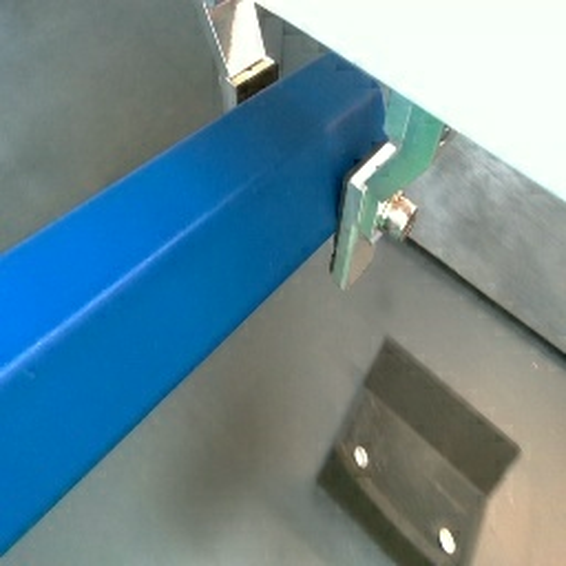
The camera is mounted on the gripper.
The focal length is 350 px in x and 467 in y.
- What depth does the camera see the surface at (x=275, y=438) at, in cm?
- 29.5 cm
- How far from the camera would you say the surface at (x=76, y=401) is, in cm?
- 9.0 cm
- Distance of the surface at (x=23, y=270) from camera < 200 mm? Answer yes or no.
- Yes
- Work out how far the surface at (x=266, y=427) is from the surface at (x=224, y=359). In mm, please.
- 62 mm
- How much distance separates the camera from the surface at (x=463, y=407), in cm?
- 28.0 cm
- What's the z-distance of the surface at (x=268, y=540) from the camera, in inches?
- 10.3 in
